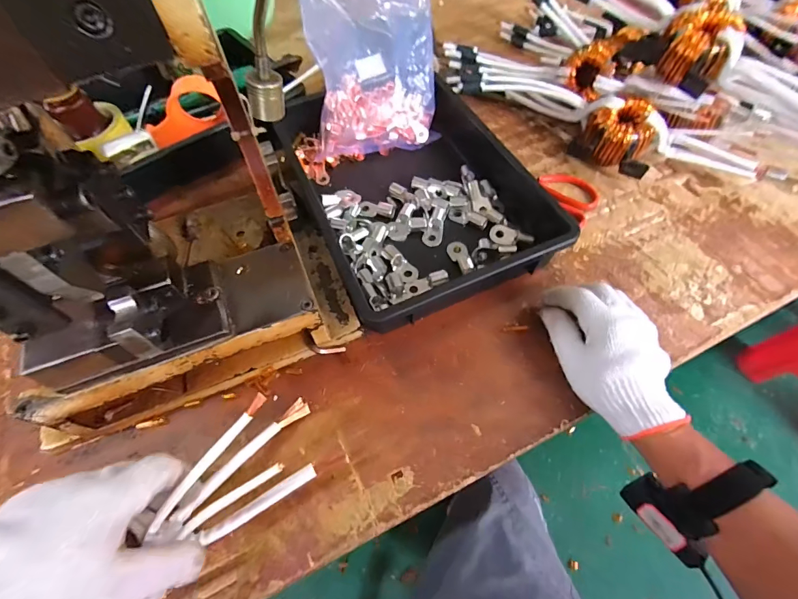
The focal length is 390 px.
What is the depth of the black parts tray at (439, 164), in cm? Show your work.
Opposite edges: (315, 94), (430, 314)
Physical size ≈ 31.4 cm
Size in pixels = √((430 − 315)² + (314 − 94)²) = 248 px
Depth = focal length × physical size / size in pixels = 390 × 31.4 / 248 = 49.4 cm
